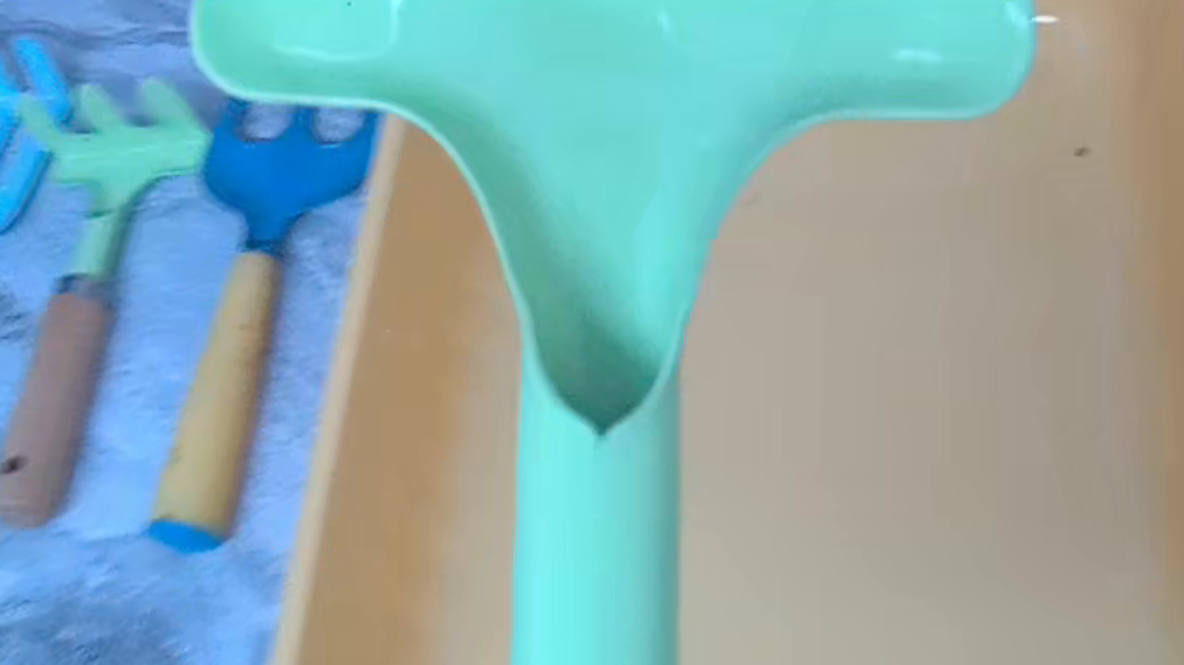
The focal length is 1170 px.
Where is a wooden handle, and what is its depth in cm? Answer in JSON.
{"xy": [51, 419], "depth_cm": 42.4}
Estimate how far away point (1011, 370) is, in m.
0.364
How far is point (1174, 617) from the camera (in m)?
0.319
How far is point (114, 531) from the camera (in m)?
0.423
